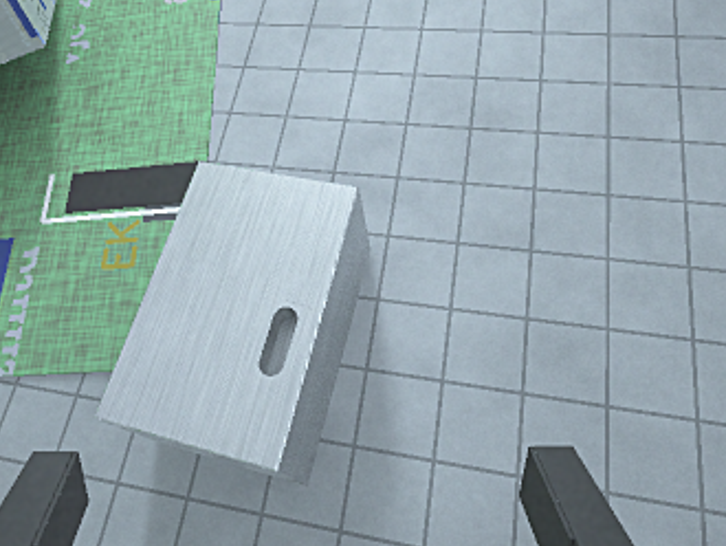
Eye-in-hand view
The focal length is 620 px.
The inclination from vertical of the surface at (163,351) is 90 deg.
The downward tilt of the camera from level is 67 deg.
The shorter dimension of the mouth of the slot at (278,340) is 0.008 metres.
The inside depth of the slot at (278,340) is 0.010 metres.
